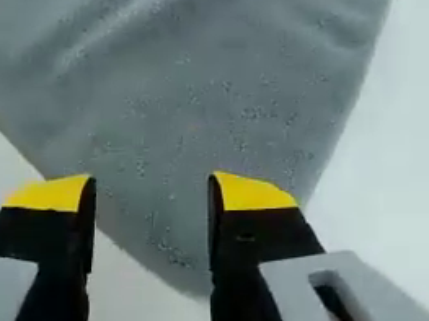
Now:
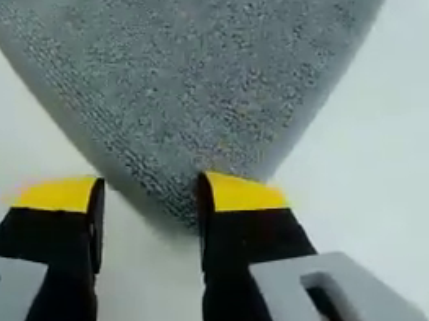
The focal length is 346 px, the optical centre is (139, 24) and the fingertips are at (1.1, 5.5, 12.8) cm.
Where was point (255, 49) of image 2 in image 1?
[254, 147]
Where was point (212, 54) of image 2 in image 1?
[219, 158]
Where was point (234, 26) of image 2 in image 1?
[234, 131]
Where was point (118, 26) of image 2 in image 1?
[137, 147]
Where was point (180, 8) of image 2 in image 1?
[187, 125]
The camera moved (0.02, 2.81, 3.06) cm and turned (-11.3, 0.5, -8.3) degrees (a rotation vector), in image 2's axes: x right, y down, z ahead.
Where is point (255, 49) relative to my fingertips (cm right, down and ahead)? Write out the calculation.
Same point in image 1: (254, 147)
Lens distortion: too large to triangulate
Depth by eye ≈ 14.6 cm
Right of the camera ≈ 5.1 cm
Down from the camera ≈ 1.1 cm
Offset = (right, down, depth) − fingertips = (5.1, 1.1, 14.6) − (1.1, 5.5, 12.8) = (4.0, -4.4, 1.8) cm
Would closing now pinch that exact spot? no
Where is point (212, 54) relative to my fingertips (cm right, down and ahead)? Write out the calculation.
Same point in image 1: (219, 158)
Lens distortion: too large to triangulate
Depth by eye ≈ 14.4 cm
Right of the camera = (x − centre x) × depth ÷ focal length = (212 − 139) × 14.4 ÷ 346 = 3.0 cm
Down from the camera = (y − centre y) × depth ÷ focal length = (54 − 24) × 14.4 ÷ 346 = 1.2 cm
Offset = (right, down, depth) − fingertips = (3.0, 1.2, 14.4) − (1.1, 5.5, 12.8) = (1.9, -4.3, 1.6) cm
Would closing now pinch that exact spot? no
